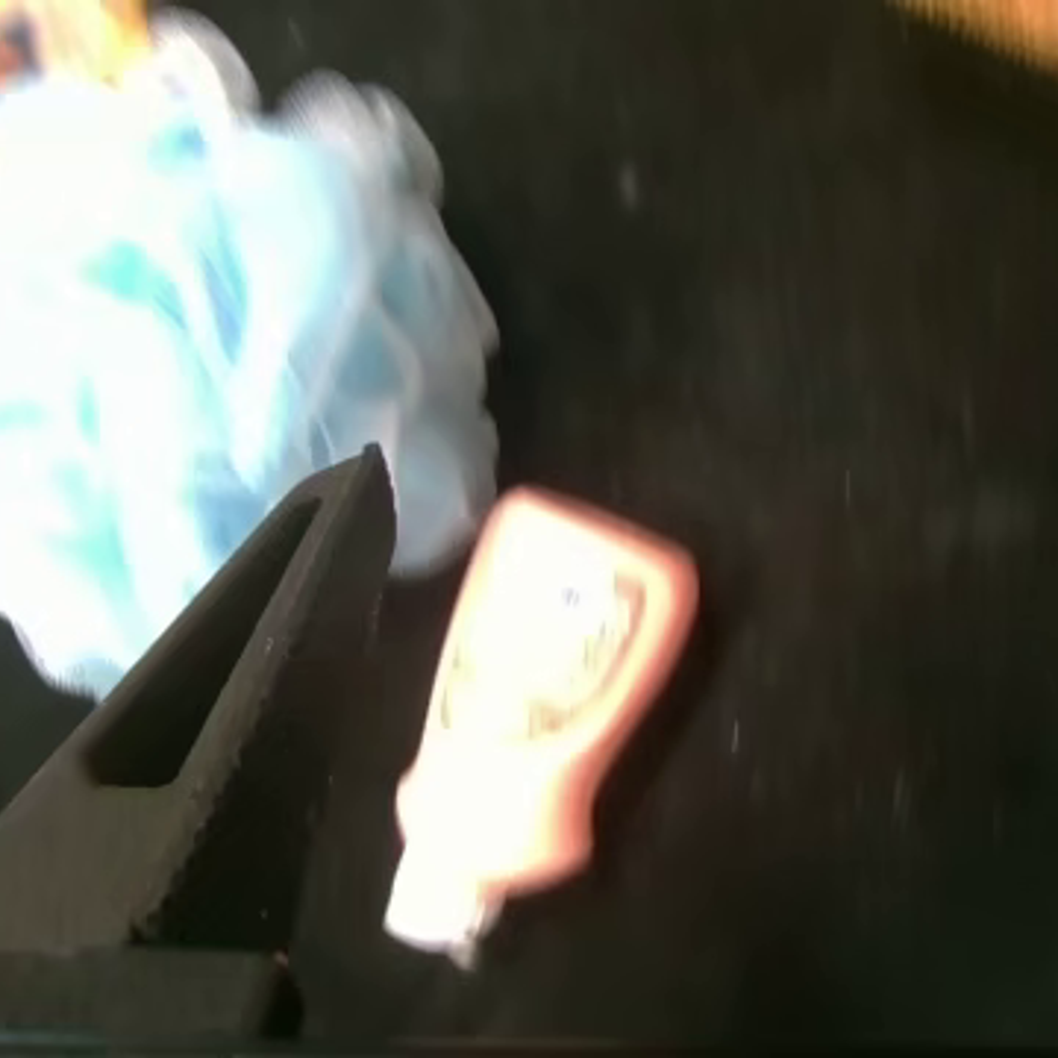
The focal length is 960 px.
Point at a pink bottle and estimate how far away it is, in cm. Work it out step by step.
Location: (577, 606)
Edge pixels: (431, 702), (611, 765)
Size in the image = sqrt((611 - 431)^2 + (765 - 702)^2) = 191 px
Real size ≈ 4.9 cm
Distance from the camera = focal length * real size / size in the image = 960 * 4.9 / 191 = 24.6 cm
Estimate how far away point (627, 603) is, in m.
0.222
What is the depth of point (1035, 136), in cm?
21.8
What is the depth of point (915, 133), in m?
0.227
